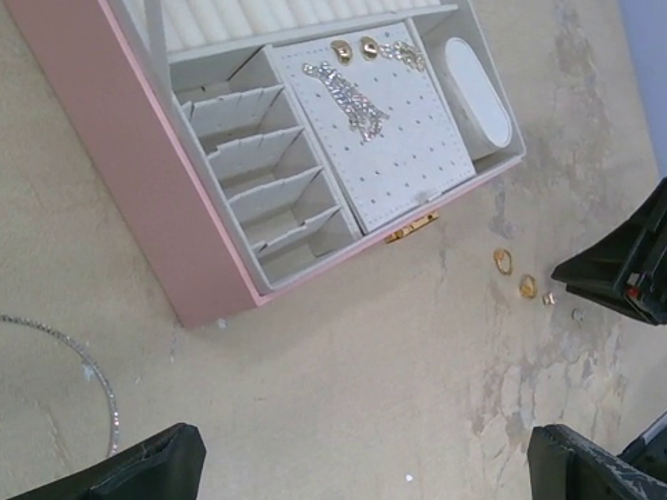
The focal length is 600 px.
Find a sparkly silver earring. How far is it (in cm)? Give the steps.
Position in the image: (363, 113)
Opposite edges: (318, 65), (379, 133)
Span in pixels = √((379 - 318)² + (133 - 65)²) = 91 px
Physical span ≈ 4.4 cm
Depth = focal length × physical span / span in pixels = 600 × 4.4 / 91 = 29.0 cm
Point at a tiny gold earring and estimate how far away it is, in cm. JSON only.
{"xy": [340, 47], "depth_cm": 30.0}
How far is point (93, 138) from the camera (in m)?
0.272
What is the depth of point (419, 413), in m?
0.414
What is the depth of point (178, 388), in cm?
30.1
